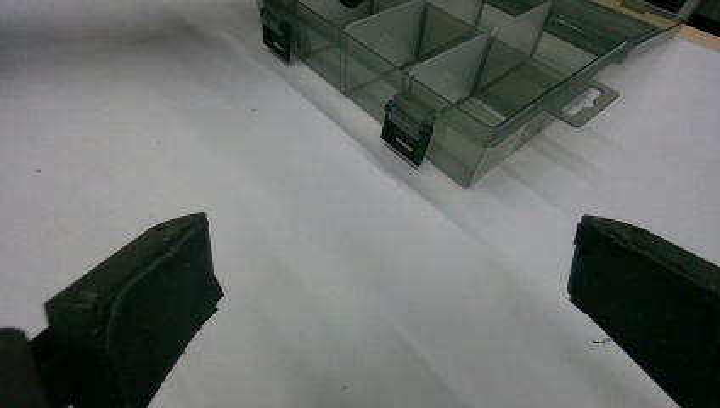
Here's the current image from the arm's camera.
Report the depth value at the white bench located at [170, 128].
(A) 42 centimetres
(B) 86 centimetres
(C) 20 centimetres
(C)
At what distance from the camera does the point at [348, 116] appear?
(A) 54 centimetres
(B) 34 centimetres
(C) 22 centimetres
(C)
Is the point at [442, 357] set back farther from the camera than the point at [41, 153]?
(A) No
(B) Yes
(A)
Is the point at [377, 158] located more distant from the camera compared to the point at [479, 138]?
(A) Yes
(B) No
(A)
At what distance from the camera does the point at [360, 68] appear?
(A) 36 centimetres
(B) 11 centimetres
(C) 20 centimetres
(C)
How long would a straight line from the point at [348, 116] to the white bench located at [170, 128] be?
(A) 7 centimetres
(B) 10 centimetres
(B)
